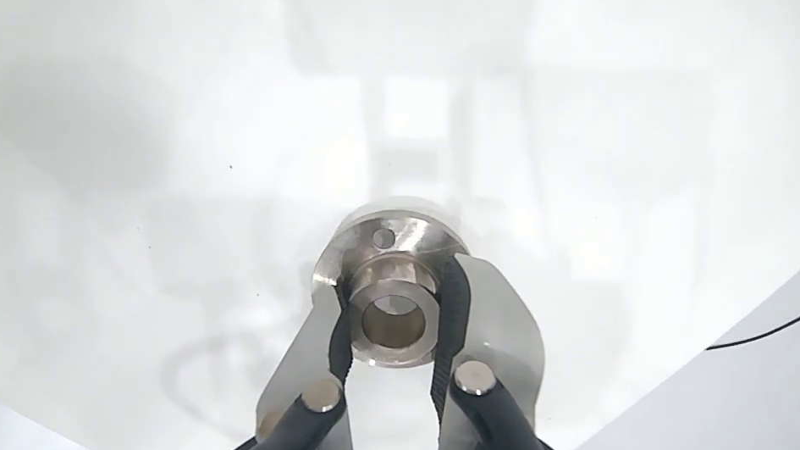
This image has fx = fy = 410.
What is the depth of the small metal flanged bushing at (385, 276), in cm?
13.1
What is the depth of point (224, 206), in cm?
13.6
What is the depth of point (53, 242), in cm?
14.2
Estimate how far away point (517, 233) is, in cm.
14.0
